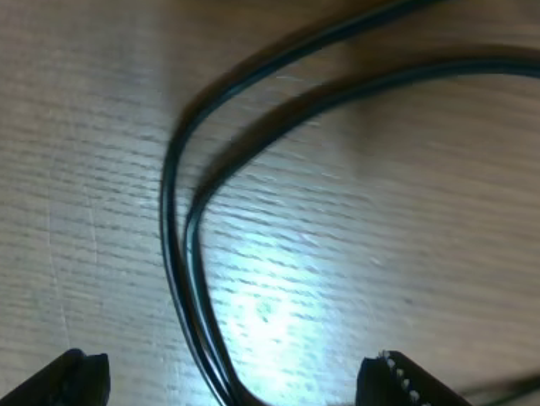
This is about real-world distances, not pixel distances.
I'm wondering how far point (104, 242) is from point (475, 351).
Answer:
5.1 in
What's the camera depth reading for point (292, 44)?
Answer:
4.8 in
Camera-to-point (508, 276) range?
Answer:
5.8 in
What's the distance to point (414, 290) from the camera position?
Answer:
5.9 in
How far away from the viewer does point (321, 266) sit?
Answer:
5.7 in
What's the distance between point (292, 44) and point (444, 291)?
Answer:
3.5 in
